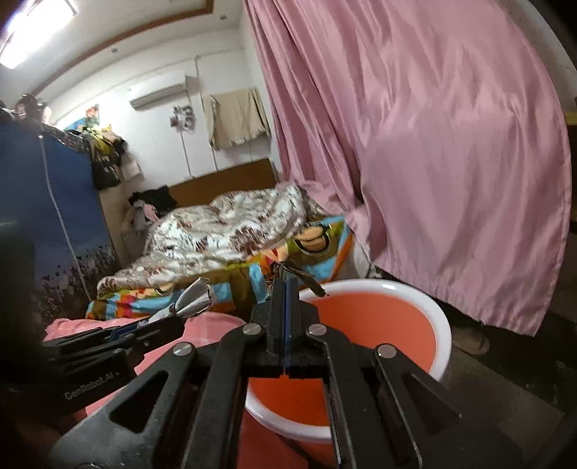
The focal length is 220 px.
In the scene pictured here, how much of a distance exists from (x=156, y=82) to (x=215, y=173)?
5.085 feet

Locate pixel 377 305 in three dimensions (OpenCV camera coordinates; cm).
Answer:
(15.4, 12.5, 32.8)

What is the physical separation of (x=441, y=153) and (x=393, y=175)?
0.150 m

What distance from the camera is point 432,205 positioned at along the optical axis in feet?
1.216

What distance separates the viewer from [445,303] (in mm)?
398

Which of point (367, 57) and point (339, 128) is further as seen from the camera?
point (339, 128)

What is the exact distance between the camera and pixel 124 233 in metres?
1.927

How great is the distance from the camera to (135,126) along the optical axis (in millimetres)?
2174

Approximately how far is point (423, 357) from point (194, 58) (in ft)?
11.662

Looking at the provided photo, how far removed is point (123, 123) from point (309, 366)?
328.2 cm

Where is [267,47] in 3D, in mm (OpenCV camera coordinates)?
(-128, -1465, 1339)

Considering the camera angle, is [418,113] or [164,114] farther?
[164,114]

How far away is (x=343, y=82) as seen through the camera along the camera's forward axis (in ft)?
2.463

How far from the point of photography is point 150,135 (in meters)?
2.265

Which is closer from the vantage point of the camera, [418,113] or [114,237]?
[418,113]

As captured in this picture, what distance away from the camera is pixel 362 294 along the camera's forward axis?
347 mm

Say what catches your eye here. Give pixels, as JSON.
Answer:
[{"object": "withered brown sprig", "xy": [307, 278]}]

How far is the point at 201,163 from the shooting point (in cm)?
252.9
